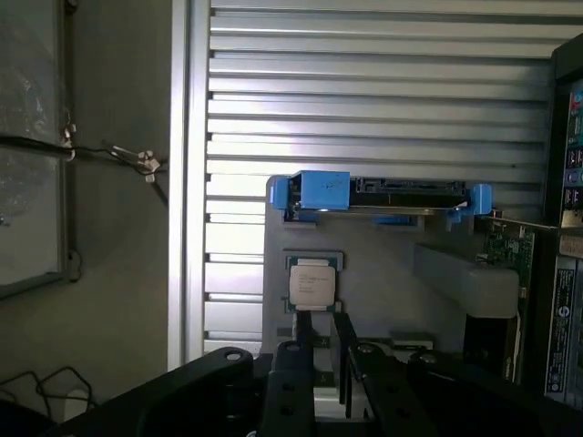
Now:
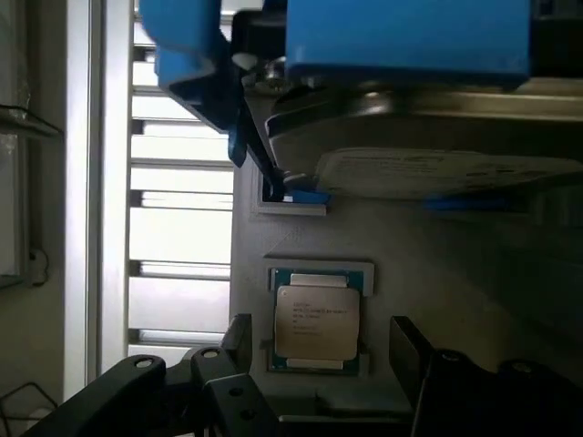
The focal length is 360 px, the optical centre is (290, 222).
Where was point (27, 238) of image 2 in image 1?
[66, 240]
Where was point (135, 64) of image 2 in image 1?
[208, 142]
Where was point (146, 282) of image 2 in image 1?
[214, 266]
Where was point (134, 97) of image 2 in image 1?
[208, 161]
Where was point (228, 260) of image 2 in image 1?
[262, 252]
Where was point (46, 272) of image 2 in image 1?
[80, 270]
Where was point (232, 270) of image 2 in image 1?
[265, 258]
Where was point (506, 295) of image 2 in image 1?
[415, 269]
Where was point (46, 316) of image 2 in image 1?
[80, 308]
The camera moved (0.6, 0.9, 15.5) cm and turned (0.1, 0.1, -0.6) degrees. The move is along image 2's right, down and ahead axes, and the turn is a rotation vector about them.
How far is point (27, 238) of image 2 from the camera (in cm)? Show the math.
Match in image 1: (66, 240)
Lens distortion: small
Corrected for the turn = (66, 240) rotated by (-0.1, -0.1, 0.6) degrees = (65, 238)
Disparity in x = 65 - 27 = 38 px
Pixels from centre = 65 - 290 = -225 px
Depth = (focal length * move right - pixels from centre * move ahead) / disparity = (360 * 0.6 - (-225) * 15.5) / 38 = (216 - (-3487.5)) / 38 = 3703.5 / 38 = 97.5 cm
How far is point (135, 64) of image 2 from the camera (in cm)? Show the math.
Match in image 1: (208, 142)
Lens distortion: small
Corrected for the turn = (208, 142) rotated by (-0.1, -0.1, 0.6) degrees = (208, 142)
Disparity in y = 142 - 64 = 78 px
Pixels from centre = 142 - 222 = -80 px
Depth = (focal length * move down - pixels from centre * move ahead) / disparity = (360 * 0.9 - (-80) * 15.5) / 78 = (324 - (-1240)) / 78 = 1564 / 78 = 20.1 cm
